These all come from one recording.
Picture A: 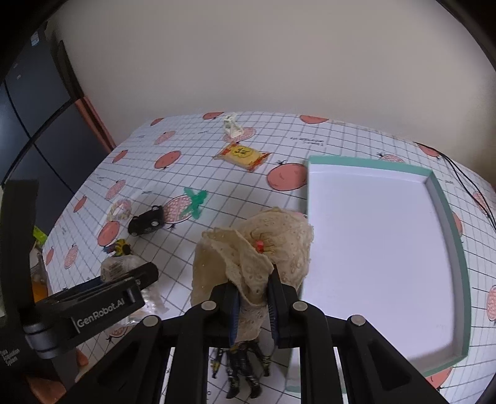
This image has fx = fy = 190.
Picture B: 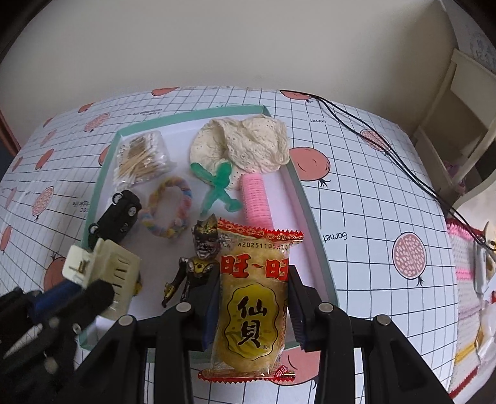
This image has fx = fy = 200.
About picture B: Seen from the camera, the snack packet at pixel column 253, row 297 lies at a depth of 94 millimeters.
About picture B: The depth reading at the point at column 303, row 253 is 179 millimeters.
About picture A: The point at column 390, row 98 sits 290 millimeters from the camera.
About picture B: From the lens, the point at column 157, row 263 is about 171 millimeters away.
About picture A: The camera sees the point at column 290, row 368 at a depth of 142 millimeters.
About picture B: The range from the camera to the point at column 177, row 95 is 358 millimeters.
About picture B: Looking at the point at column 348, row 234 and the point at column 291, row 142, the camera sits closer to the point at column 348, row 234.
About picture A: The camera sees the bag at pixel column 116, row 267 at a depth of 146 millimeters.
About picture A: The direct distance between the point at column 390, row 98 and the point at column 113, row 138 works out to 1759 millimeters.
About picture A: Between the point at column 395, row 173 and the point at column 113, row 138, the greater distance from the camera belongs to the point at column 113, row 138.
